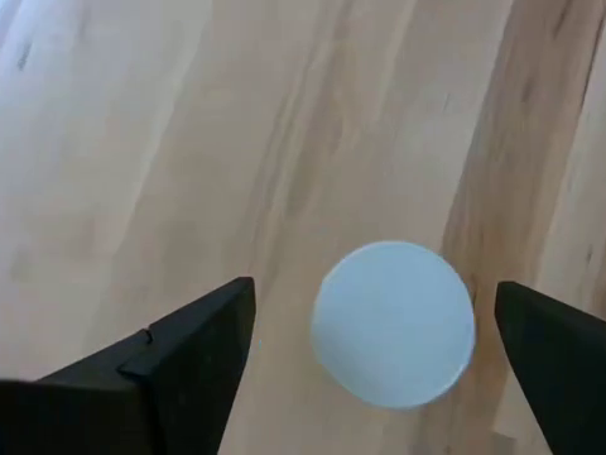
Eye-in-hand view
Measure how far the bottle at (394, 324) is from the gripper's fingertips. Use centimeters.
0.8 cm

